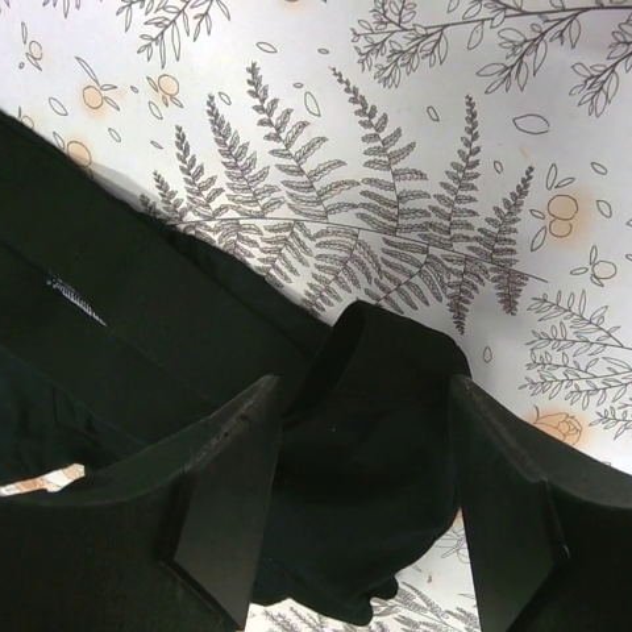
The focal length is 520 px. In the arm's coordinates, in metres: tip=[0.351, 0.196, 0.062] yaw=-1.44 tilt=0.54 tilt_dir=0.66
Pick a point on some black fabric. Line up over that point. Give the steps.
Black fabric: at (177, 325)
Where the gripper would land: (370, 377)
Gap right in the image ≈ -0.079 m
Gap up in the image ≈ 0.000 m
Image right, in the arm's axes = (cos(yaw), sin(yaw)) = (cos(-1.44), sin(-1.44)) = (0.130, -0.991)
Image up, in the arm's axes = (-sin(yaw), cos(yaw)) = (0.991, 0.130)
Move = gap right × image right + gap up × image up = -0.079 × (0.130, -0.991) + 0.000 × (0.991, 0.130) = (-0.010, 0.078) m
Goal = tip + move = (0.351, 0.196) + (-0.010, 0.078) = (0.341, 0.274) m
Length of the move = √((-0.010)² + 0.078²) = 0.079 m
Lined up before the move (within 0.02 m)? 0.079 ≥ 0.02, so no
